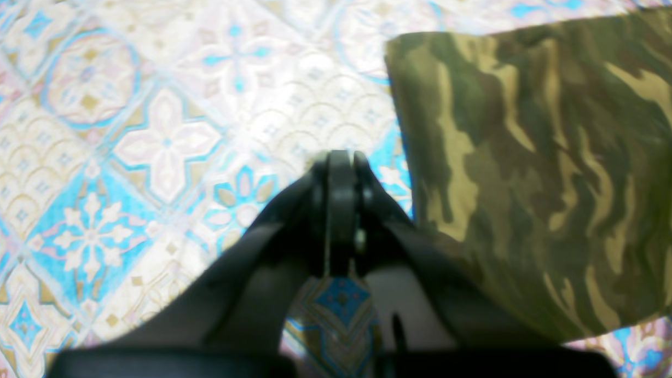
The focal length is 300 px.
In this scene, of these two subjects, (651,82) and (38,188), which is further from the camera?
(38,188)

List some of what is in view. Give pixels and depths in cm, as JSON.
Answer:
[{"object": "T-shirt", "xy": [544, 175], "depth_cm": 19.8}]

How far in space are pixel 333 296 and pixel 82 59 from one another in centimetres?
28.4

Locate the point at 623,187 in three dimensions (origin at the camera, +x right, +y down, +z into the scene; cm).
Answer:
(18.9, -0.1, 19.0)

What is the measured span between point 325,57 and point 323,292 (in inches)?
7.05

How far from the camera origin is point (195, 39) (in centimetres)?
24.6

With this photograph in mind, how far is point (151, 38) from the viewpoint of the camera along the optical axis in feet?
0.816

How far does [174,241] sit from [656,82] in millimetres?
362

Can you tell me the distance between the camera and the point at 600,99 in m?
0.200

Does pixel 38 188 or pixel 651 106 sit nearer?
pixel 651 106

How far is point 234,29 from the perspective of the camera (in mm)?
245

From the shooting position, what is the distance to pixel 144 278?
0.223 meters

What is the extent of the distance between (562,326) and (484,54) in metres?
0.193

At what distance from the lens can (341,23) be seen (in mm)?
238

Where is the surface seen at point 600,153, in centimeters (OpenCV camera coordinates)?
(17.7, -2.4, 19.5)

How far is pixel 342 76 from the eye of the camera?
0.763 feet

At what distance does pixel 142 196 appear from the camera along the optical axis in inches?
9.12
